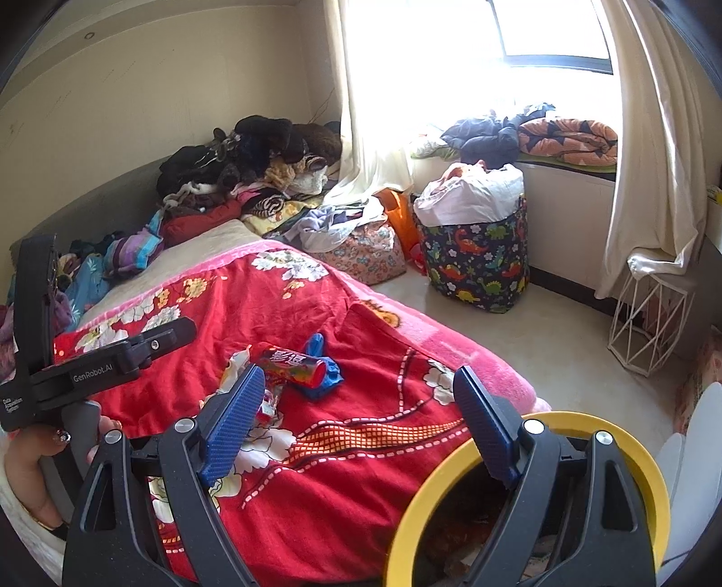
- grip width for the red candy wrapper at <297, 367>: 3 cm
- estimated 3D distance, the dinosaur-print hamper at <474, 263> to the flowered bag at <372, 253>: 57 cm
